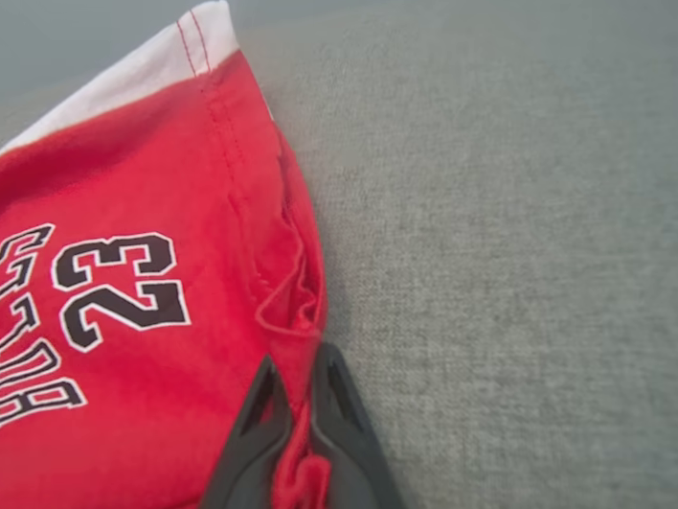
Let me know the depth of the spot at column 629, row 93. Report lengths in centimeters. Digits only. 14.7
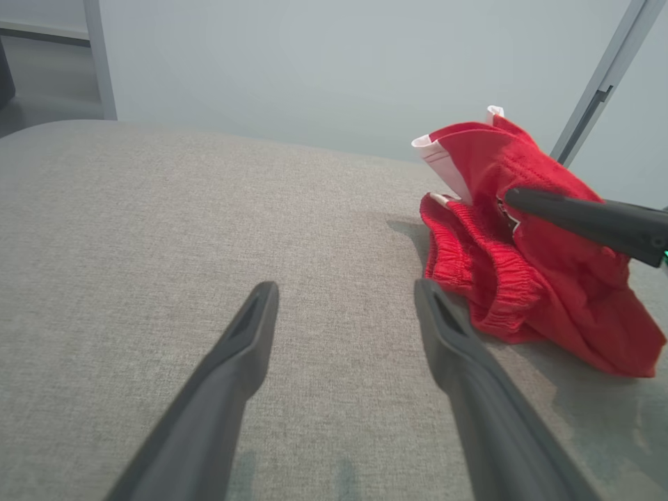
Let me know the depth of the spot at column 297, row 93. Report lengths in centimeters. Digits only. 69.6
